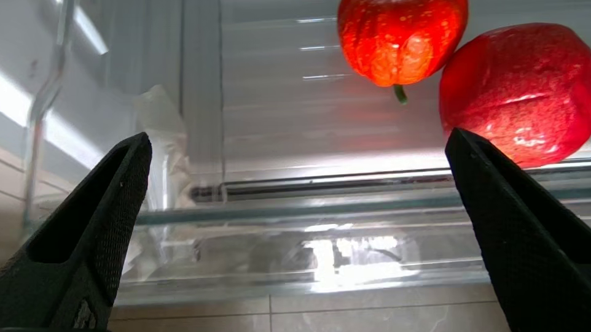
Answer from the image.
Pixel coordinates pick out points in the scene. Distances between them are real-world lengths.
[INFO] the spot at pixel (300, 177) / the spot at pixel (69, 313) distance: 23.2 centimetres
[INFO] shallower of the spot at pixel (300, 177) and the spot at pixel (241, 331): The spot at pixel (300, 177)
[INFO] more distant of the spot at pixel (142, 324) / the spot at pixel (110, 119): The spot at pixel (142, 324)
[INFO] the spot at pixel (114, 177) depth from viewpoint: 9.7 centimetres
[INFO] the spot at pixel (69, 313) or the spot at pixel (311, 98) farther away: The spot at pixel (311, 98)
